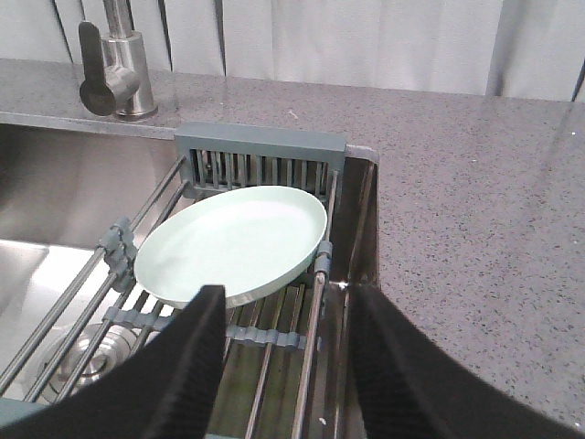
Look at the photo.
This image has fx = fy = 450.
Query: Where along the depth axis is the plate, counting from the camera (centimeters)?
Result: Close to 44.9 cm.
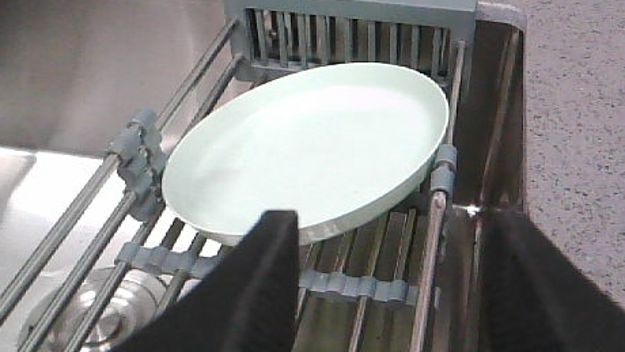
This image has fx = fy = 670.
Query: Where along the depth axis is the plate, counting from the camera (centimeters)?
Result: Close to 44.9 cm.
